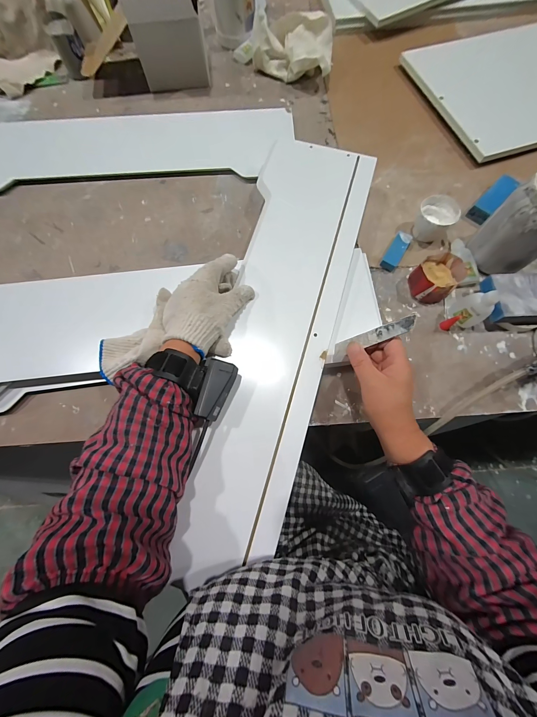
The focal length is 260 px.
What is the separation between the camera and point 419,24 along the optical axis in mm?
646

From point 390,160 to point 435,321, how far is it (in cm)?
35.4

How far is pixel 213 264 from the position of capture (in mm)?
337

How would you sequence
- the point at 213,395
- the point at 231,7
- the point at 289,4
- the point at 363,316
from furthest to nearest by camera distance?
the point at 289,4 > the point at 231,7 > the point at 363,316 > the point at 213,395

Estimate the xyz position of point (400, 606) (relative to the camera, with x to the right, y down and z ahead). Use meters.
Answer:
(0.100, 0.188, 0.199)

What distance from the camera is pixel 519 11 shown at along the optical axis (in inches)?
25.29

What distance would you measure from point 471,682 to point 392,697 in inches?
1.83

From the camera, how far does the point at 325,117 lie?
55.4 cm

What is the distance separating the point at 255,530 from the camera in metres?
0.30

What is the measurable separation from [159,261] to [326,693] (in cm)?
51.6

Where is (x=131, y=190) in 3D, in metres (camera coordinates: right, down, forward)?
(-0.258, -0.315, 0.494)

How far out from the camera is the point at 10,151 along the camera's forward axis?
1.657ft

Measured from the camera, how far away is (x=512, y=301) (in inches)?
14.89

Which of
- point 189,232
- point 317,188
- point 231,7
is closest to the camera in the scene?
point 317,188

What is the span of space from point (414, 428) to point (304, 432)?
0.12m

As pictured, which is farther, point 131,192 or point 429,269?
point 131,192

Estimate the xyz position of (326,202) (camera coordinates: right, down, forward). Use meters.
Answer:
(0.091, -0.244, 0.411)

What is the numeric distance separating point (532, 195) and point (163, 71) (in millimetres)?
712

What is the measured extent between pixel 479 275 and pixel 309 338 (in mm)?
319

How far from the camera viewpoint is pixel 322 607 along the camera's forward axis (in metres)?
0.21

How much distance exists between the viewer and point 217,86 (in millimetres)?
583

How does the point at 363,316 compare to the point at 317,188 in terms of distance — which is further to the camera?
the point at 317,188

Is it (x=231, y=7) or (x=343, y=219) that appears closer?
(x=343, y=219)
